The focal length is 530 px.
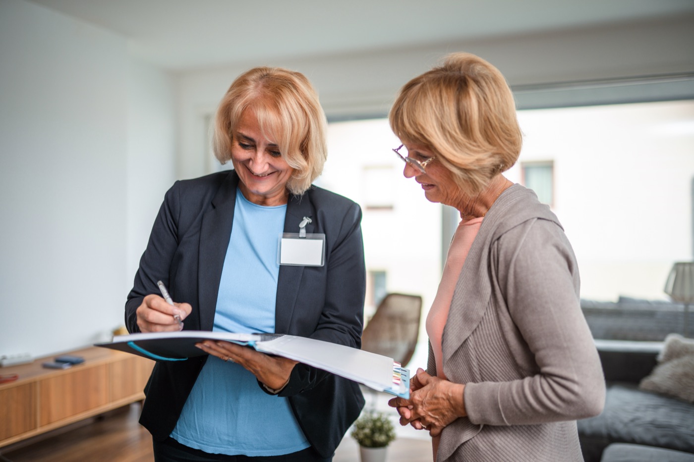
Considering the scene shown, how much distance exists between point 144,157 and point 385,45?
8.17ft

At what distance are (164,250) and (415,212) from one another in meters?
3.94

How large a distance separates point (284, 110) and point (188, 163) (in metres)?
4.57

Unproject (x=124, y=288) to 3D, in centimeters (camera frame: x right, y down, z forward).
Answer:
(-196, 50, 469)

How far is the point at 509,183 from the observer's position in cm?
115

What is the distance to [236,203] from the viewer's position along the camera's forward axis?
4.84 ft

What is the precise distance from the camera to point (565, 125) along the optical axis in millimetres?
4656

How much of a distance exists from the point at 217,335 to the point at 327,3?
11.2ft

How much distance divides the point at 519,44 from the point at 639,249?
200cm

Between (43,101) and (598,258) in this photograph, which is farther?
(598,258)

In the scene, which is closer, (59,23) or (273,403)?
(273,403)

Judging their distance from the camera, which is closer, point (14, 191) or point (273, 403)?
point (273, 403)

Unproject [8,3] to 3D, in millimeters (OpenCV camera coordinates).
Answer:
(-2319, -1563, 3660)

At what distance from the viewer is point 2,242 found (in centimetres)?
361

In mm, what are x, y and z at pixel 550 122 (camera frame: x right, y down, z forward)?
(1790, -957, 4688)

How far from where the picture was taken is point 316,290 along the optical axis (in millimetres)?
1387

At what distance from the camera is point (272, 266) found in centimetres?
139

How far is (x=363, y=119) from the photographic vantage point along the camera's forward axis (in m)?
5.23

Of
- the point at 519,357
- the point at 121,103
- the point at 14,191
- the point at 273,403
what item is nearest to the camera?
the point at 519,357

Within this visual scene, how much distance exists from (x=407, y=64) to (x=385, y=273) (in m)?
2.01

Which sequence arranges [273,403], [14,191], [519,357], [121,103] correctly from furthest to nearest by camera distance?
1. [121,103]
2. [14,191]
3. [273,403]
4. [519,357]

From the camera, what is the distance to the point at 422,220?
16.9ft

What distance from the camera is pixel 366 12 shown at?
157 inches
